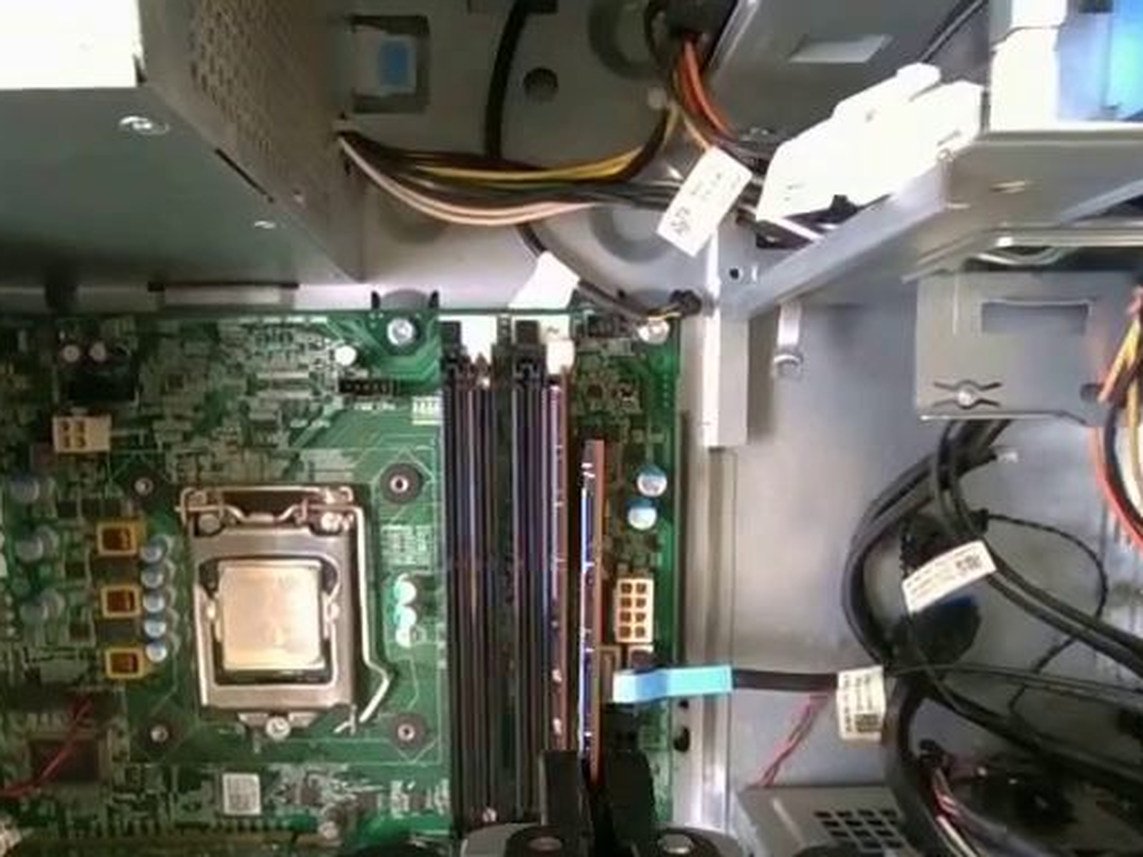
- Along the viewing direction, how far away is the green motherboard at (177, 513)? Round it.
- Approx. 26 cm
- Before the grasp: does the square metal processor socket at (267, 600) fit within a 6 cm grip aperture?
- Yes
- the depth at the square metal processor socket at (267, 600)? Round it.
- Approx. 26 cm
